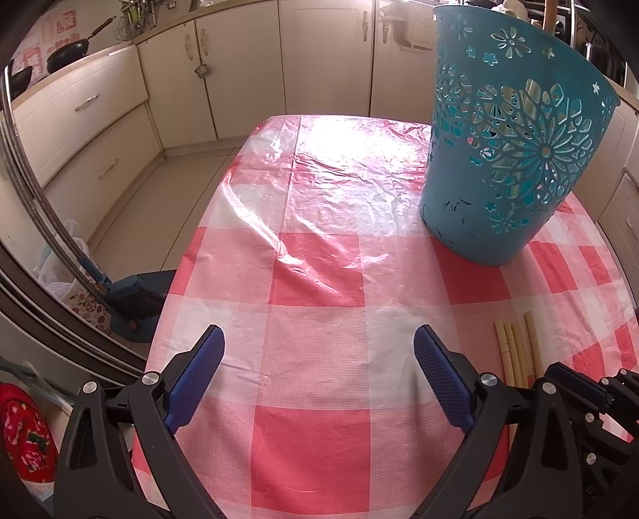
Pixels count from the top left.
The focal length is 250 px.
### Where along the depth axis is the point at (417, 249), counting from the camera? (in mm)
162

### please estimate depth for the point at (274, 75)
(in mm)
815

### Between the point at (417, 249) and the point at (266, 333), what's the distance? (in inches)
4

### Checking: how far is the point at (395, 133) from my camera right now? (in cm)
28

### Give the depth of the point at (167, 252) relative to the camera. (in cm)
74

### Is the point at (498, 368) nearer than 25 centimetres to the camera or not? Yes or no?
Yes

